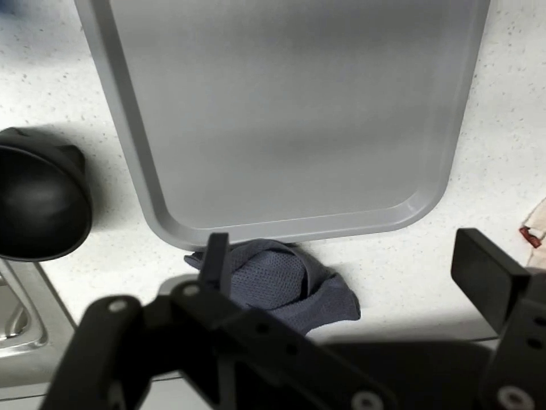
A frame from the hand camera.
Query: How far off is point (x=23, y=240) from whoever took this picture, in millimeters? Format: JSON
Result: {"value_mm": 379}
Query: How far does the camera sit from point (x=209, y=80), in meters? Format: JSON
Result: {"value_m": 0.348}
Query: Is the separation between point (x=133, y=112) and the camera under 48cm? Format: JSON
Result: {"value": true}
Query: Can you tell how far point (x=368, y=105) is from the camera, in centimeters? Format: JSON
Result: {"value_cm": 37.6}
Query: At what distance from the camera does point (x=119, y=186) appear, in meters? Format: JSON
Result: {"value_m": 0.406}
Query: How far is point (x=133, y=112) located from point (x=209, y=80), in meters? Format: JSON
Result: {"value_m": 0.072}
